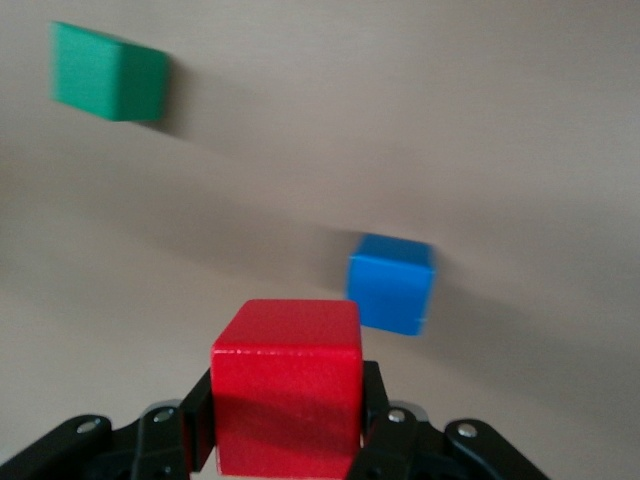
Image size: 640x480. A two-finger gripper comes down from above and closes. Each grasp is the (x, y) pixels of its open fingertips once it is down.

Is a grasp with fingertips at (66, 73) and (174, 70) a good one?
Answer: Yes

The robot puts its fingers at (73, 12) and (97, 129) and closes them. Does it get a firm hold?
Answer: Yes

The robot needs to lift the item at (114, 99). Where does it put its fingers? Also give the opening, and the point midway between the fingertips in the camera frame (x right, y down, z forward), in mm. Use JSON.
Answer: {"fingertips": [[117, 125], [123, 24]], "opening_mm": 68, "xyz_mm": [-143, -116, 272]}

